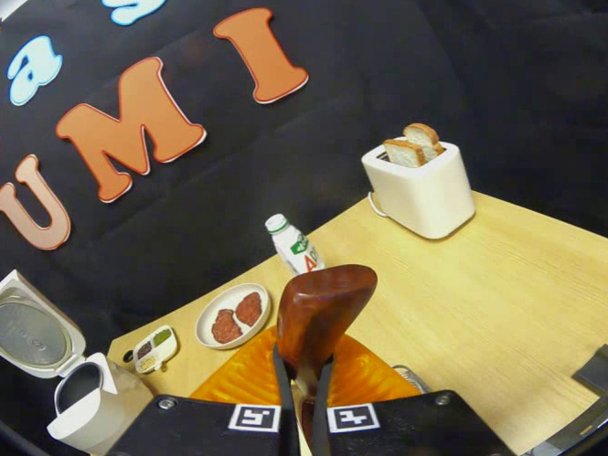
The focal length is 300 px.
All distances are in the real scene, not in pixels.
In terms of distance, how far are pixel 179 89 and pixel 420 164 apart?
0.608 m

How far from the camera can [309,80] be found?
68.5 cm

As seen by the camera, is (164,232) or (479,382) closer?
(479,382)

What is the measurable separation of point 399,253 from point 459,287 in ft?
0.520

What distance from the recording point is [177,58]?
0.576 metres

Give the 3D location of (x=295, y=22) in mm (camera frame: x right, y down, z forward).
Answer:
(-21, -620, 599)

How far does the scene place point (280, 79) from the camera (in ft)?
2.192

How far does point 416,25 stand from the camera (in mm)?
653

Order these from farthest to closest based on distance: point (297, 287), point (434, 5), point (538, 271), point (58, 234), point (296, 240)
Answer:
point (58, 234) → point (434, 5) → point (296, 240) → point (538, 271) → point (297, 287)

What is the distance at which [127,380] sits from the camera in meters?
0.419

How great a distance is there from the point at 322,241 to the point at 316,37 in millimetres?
621

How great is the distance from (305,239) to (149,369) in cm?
53.2

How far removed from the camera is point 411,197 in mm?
454

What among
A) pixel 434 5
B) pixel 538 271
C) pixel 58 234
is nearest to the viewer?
pixel 538 271

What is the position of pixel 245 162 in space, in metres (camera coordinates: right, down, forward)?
(-0.156, -0.196, 0.746)

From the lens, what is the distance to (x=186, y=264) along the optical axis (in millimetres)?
838

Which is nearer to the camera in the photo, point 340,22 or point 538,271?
point 538,271

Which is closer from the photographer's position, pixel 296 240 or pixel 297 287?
pixel 297 287

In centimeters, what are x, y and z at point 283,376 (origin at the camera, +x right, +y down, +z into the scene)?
(-0.7, 6.4, 9.7)

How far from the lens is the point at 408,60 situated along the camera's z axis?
27.84 inches

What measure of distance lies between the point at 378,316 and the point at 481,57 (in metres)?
0.817

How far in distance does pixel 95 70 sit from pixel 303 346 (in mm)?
871

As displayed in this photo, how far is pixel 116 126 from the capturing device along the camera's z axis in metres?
0.613
